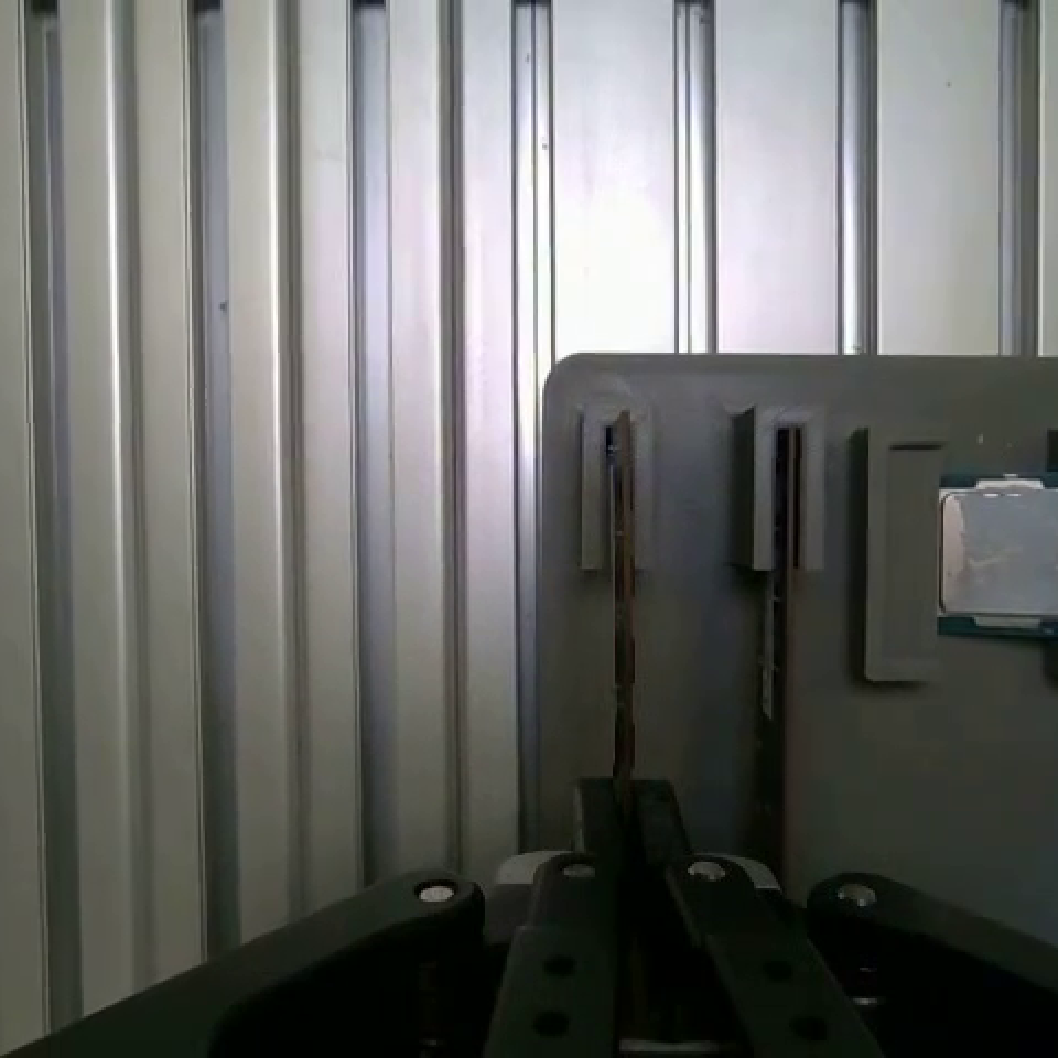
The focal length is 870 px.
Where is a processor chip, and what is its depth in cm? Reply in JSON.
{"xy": [1017, 534], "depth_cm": 19.4}
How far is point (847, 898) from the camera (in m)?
0.105
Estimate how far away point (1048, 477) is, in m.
0.193
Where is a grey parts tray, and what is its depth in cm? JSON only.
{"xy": [1037, 781], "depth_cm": 20.5}
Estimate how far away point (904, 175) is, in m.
0.208
